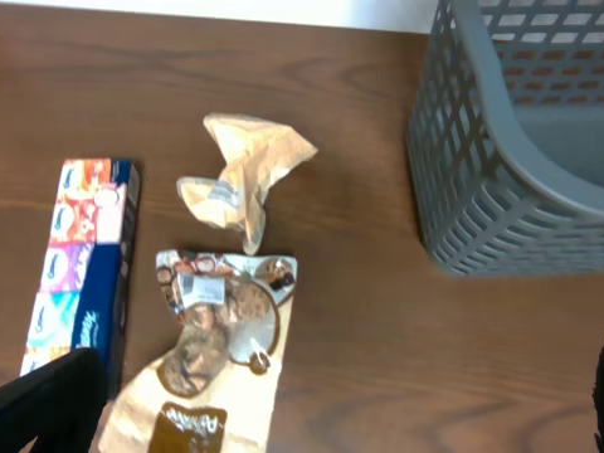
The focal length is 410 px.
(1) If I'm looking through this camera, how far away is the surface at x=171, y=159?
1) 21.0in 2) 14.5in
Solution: 1) 21.0in
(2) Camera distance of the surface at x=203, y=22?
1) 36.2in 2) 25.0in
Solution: 2) 25.0in
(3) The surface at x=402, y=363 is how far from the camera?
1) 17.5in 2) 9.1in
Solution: 1) 17.5in
